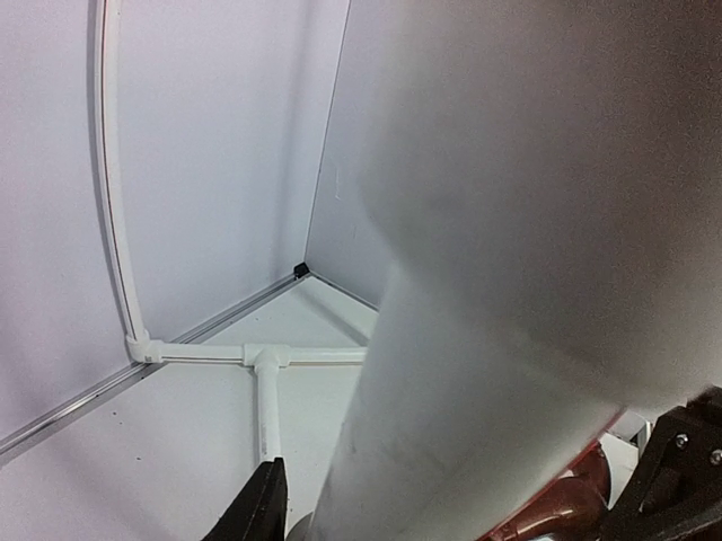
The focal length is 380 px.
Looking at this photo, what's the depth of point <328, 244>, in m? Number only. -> 0.770
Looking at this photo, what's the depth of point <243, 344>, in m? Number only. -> 0.531
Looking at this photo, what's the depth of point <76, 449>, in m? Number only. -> 0.332
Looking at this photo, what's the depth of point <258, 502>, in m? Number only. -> 0.070
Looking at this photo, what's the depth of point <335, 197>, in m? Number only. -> 0.720
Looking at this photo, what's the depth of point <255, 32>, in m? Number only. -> 0.450
